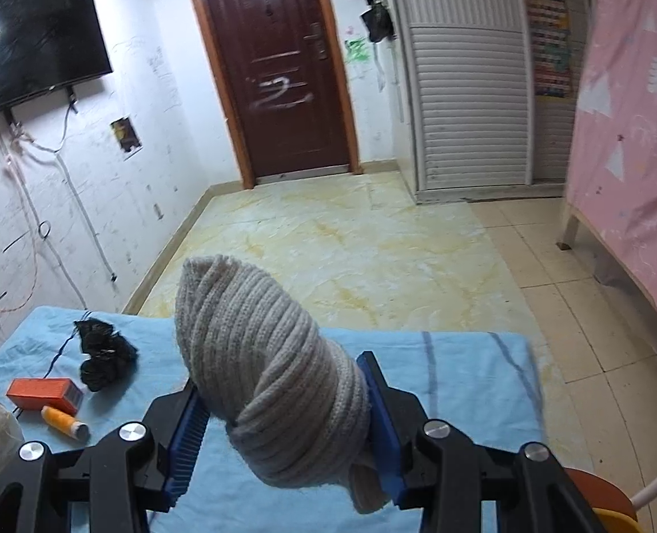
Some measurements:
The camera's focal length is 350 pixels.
Query: From this vantage point, how far off is the rolled grey knitted sock seen at column 276, row 379, in cm? No need to be exact.
Result: 9 centimetres
Query: I want to know how far the spot at pixel column 28, row 182 is from the camera. [cm] No need to be exact.
Result: 90 centimetres
Query: Relative to the camera, is the spot at pixel column 256, row 352 nearer than the spot at pixel column 239, row 157?
Result: yes
Query: I need to know which is nearer the camera, the spot at pixel column 305, row 7 or the spot at pixel column 483, row 23.
Result: the spot at pixel column 483, row 23
Query: What's the z-distance of the spot at pixel column 389, row 258 from the camera, in cm? No need to be exact.
Result: 165 centimetres
Query: Calculate the distance from the spot at pixel column 389, row 258 to the rolled grey knitted sock seen at column 276, row 379. [cm] No need to be exact.
Result: 160 centimetres
Query: Please give distance of the spot at pixel column 584, row 239 from the spot at pixel column 483, row 23. [cm] No need to be exact.
Result: 124 centimetres
Query: How far off is the spot at pixel column 584, row 239 from whoever took this picture, in cm? No need to be exact.
Result: 151 centimetres
